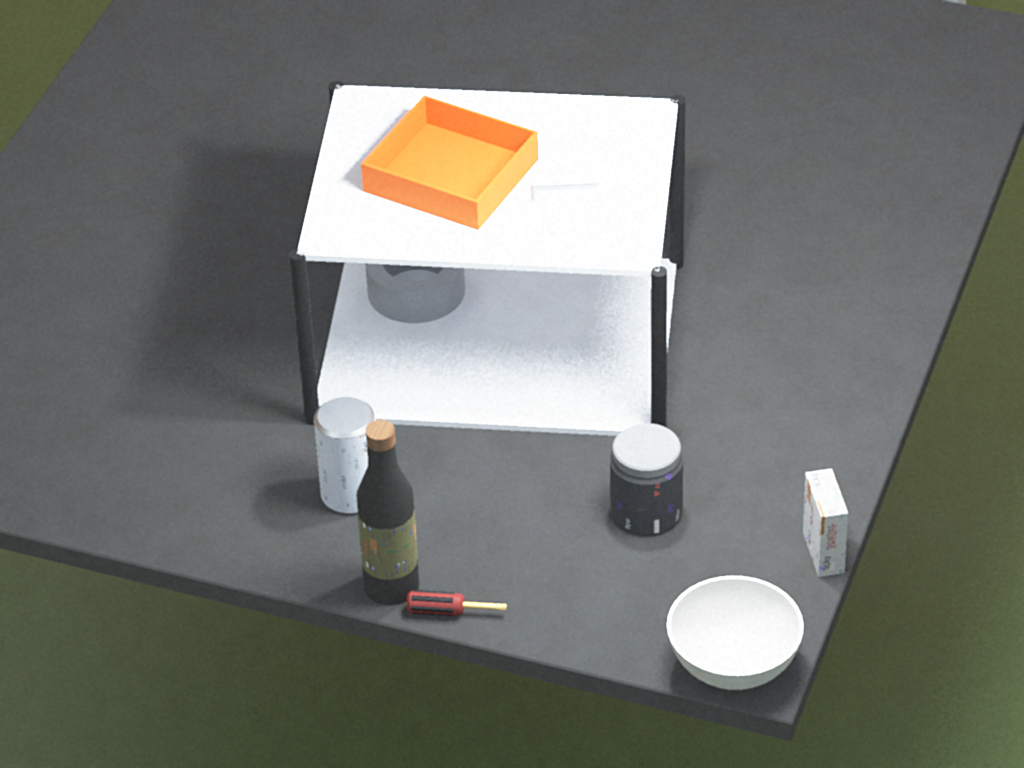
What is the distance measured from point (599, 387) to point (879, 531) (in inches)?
34.19

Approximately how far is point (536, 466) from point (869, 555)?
3.034 ft

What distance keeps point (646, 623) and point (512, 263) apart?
1.355 feet

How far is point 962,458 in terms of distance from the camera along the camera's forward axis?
183.03 inches

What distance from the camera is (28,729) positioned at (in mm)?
4327

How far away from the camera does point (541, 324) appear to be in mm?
3886

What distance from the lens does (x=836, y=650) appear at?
4390 mm

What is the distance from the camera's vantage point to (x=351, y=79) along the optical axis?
13.949ft

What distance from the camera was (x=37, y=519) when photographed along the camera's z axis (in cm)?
368.4

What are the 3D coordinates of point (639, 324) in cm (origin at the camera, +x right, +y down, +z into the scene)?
(14.8, -6.9, 388.1)

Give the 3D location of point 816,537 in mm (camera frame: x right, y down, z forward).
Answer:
(325, 164, 3566)

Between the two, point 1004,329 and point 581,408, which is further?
point 1004,329

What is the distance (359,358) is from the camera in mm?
3851

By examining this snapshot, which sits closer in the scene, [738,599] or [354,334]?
[738,599]

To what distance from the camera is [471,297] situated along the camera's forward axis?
3924mm

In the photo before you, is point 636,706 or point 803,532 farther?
point 636,706

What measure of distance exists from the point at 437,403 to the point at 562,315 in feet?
0.672
